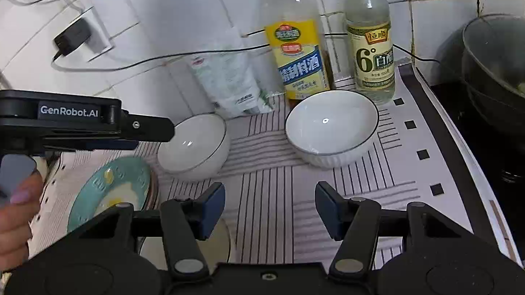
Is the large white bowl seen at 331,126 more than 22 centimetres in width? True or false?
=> false
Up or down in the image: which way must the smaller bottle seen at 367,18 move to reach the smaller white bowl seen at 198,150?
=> down
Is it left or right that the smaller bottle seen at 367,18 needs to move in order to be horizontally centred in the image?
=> left
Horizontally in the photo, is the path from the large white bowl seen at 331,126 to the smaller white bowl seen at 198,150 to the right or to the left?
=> left
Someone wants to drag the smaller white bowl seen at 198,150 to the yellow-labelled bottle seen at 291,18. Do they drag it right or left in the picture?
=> right
